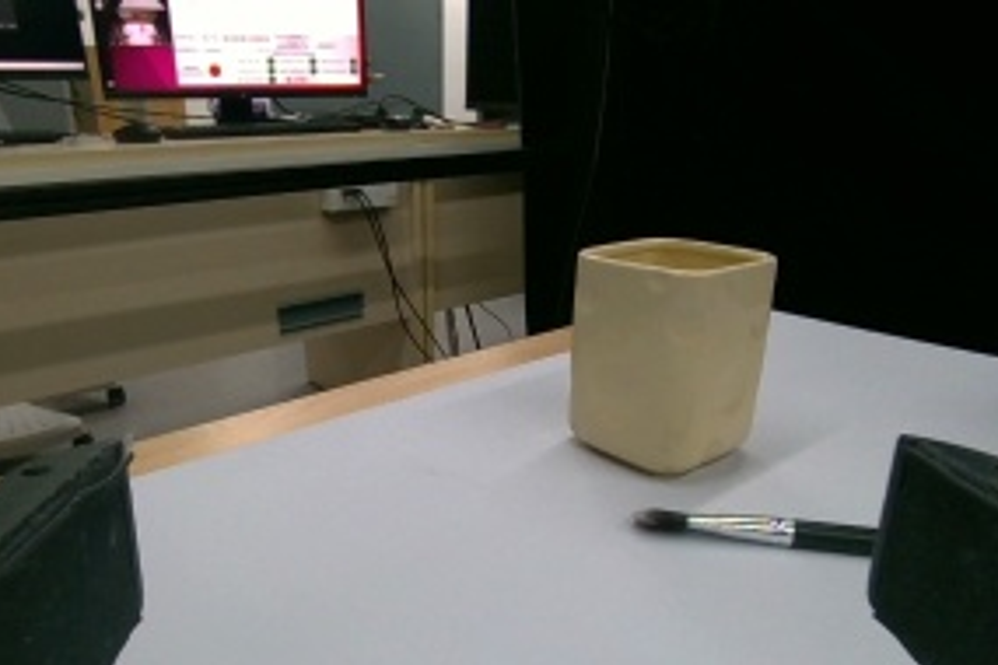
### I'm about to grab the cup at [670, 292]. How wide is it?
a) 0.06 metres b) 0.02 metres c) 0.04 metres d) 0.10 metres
d)

